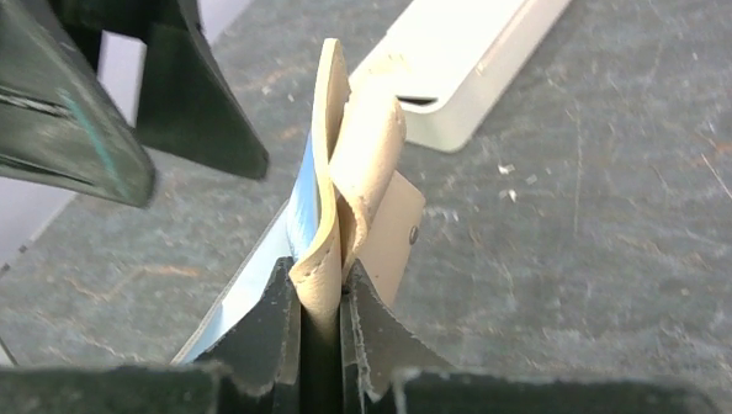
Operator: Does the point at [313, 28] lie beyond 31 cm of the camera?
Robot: yes
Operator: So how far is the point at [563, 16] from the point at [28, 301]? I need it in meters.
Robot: Somewhere around 0.602 m.
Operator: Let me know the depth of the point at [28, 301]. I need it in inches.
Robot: It's 21.5 in away.
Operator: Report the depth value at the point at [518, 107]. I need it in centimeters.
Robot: It's about 43.3 cm away.
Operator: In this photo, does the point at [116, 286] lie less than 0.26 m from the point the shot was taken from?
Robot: no
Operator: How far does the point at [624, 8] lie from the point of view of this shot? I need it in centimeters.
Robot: Close to 45.2 cm.
